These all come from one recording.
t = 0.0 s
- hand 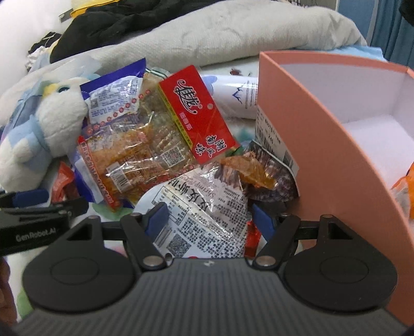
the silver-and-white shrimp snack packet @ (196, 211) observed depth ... 12.5 centimeters
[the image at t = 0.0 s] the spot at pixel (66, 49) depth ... 41.3 centimeters
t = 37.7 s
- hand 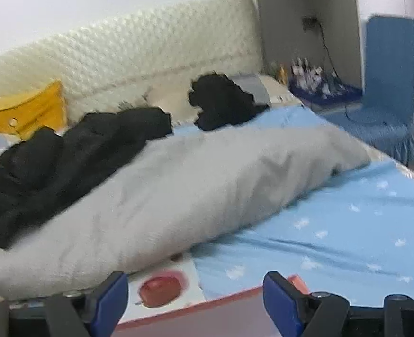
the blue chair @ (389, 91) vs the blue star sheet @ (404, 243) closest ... The blue star sheet
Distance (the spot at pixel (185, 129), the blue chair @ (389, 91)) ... 102.7 centimeters
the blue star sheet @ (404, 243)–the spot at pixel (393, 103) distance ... 117.1 centimeters
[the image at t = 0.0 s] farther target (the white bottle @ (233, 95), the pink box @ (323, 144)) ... The white bottle
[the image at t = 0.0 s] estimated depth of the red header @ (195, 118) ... 21.3 centimeters
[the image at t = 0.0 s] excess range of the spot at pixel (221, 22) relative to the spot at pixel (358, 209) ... 31.1 centimeters
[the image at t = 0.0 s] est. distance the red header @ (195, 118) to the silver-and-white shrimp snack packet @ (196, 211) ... 12.0 centimeters
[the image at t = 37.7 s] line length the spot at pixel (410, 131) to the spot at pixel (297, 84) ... 74.1 centimeters
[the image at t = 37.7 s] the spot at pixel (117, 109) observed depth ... 189.0 centimeters
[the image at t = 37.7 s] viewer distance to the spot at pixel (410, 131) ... 148.7 centimeters
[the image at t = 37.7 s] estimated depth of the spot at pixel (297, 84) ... 199.3 centimeters
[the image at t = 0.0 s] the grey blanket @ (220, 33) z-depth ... 35.3 centimeters
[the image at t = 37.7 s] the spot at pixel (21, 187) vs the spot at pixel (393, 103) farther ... The spot at pixel (393, 103)
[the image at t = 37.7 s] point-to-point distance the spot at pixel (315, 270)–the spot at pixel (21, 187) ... 74.7 centimeters
